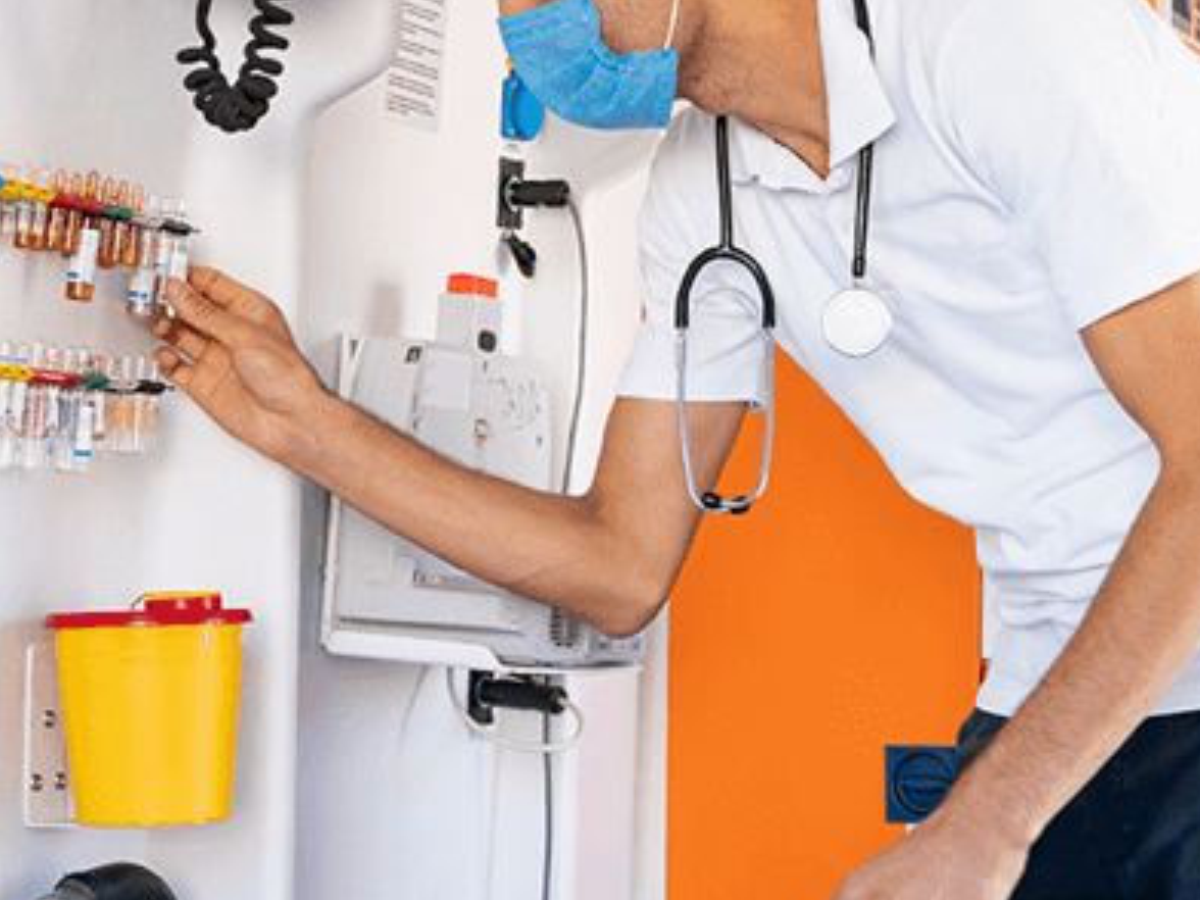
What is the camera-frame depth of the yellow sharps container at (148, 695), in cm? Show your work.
Edge pixels: (149, 593), (149, 826)
True span across the line of sight ≈ 22.9 cm
Span in the image = 826 − 593 = 233 px
Focal length ≈ 2260 px
Distance = focal length × true span ÷ span in the image = 2260 × 22.9 ÷ 233 = 222.1 cm
